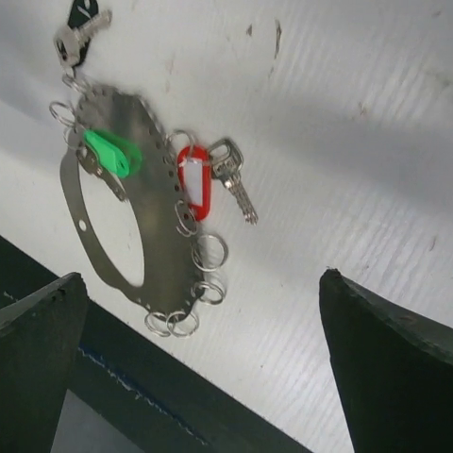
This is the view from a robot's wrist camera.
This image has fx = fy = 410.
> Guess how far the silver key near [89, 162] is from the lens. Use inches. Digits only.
11.7
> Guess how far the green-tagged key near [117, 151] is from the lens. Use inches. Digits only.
10.6
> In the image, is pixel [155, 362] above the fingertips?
no
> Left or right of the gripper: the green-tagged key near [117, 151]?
left
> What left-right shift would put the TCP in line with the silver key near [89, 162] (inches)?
3.3 left
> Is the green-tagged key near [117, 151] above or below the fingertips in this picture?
above
